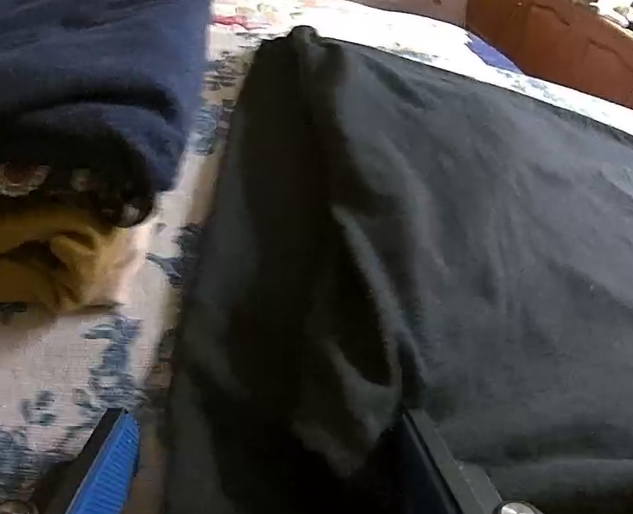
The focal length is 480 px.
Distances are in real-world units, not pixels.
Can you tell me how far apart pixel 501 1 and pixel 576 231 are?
6.900 feet

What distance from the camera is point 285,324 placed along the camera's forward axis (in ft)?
0.47

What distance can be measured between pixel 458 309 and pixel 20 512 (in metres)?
0.14

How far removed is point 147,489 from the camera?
107mm

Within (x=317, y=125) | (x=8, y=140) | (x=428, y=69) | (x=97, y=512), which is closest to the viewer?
(x=97, y=512)

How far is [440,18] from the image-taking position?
2.07m

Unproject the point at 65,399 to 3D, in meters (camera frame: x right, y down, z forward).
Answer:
(-0.070, 0.040, 0.118)

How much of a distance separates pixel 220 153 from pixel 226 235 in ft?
0.19

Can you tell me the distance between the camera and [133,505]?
0.339 ft

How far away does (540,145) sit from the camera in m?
0.26

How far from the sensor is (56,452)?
10.7cm

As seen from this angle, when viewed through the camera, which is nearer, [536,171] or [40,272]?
[40,272]

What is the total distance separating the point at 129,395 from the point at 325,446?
0.06 m

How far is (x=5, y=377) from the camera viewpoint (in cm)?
11.8

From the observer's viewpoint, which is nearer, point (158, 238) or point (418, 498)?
point (418, 498)

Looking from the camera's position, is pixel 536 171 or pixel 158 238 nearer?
pixel 158 238

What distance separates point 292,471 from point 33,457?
70 mm

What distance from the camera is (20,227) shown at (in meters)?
0.11

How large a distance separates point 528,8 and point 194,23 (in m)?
2.04

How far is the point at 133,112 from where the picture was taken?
11.0 centimetres

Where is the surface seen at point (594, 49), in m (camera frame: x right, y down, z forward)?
(1.033, -0.776, 1.440)

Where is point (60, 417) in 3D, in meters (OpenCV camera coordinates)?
(-0.070, 0.044, 0.114)

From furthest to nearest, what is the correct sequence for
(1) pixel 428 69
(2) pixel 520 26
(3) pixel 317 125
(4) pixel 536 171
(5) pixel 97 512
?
(2) pixel 520 26, (1) pixel 428 69, (4) pixel 536 171, (3) pixel 317 125, (5) pixel 97 512
